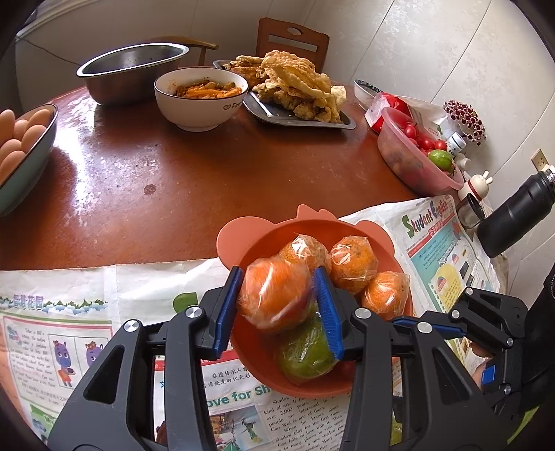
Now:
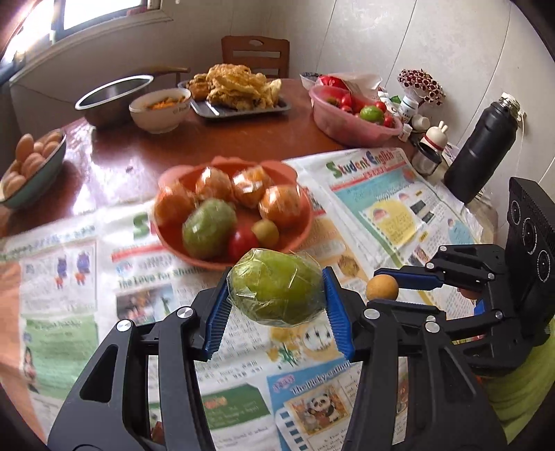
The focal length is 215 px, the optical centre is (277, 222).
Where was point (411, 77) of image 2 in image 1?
[460, 112]
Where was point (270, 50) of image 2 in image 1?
[307, 42]
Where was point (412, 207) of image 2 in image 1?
[460, 271]
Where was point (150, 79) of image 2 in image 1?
[184, 50]
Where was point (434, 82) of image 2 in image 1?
[480, 122]
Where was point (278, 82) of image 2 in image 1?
[342, 89]
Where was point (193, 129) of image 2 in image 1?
[241, 133]
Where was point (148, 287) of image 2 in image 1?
[222, 410]
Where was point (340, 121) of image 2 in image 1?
[416, 163]
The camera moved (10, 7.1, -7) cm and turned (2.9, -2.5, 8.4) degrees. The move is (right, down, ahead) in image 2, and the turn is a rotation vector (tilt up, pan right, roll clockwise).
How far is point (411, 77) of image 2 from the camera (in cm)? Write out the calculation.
Match in image 1: (460, 112)
Lens distortion: too large to triangulate
Depth ≈ 50.1 cm
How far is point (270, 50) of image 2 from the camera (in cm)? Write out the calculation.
Match in image 1: (307, 42)
Lens distortion: too large to triangulate
Depth ≈ 90.8 cm
